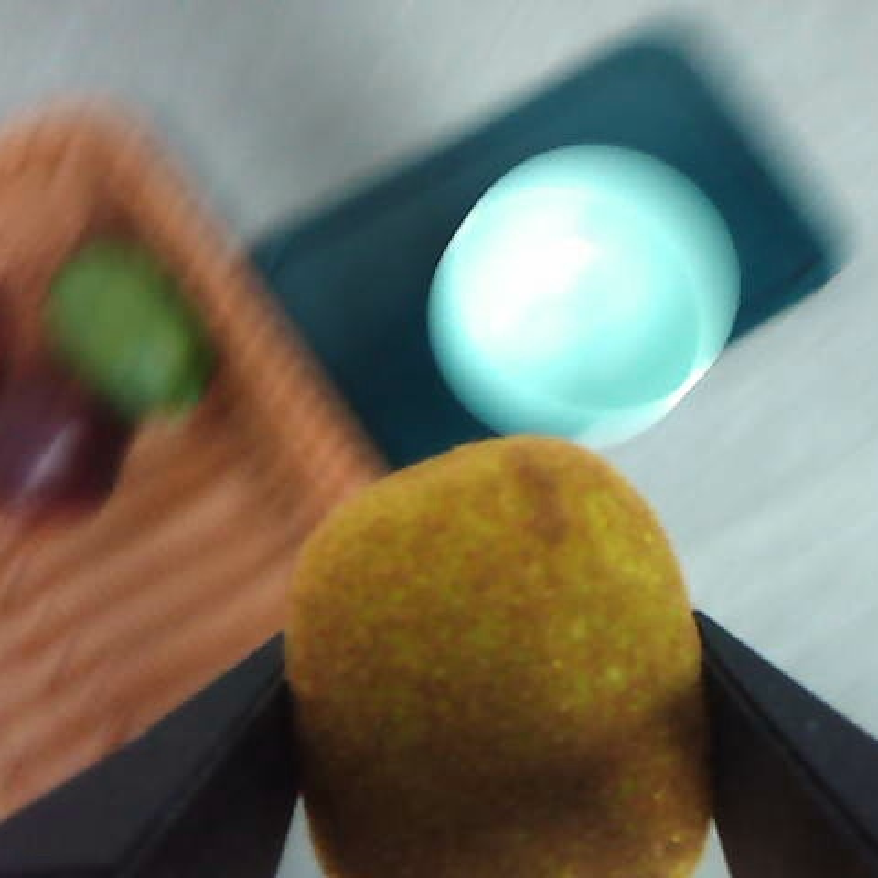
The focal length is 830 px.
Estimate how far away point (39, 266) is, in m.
0.385
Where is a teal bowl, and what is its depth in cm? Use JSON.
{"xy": [586, 288], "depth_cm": 39.6}
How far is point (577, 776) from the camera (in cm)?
8.7
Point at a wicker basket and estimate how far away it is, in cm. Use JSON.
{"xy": [57, 635], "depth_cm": 37.3}
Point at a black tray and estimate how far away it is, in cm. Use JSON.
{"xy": [350, 269], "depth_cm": 40.6}
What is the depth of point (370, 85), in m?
0.423
